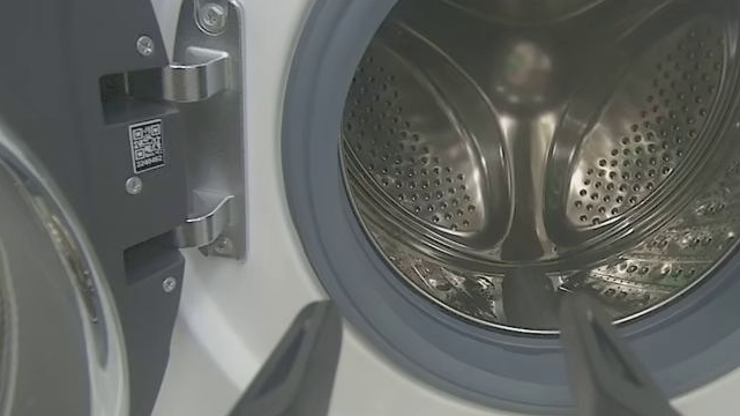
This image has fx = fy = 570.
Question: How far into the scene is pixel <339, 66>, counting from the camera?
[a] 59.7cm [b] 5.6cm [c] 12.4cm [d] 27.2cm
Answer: [d]

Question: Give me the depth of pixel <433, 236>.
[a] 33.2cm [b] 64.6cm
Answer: [b]

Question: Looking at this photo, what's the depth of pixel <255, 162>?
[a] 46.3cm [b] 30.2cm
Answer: [b]

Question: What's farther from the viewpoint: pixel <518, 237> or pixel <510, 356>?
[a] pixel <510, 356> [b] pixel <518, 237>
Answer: [b]

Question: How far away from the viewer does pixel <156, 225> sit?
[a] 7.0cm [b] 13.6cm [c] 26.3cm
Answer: [c]

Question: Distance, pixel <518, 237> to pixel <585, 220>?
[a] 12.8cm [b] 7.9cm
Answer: [b]

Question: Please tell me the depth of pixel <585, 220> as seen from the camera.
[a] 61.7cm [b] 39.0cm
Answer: [a]

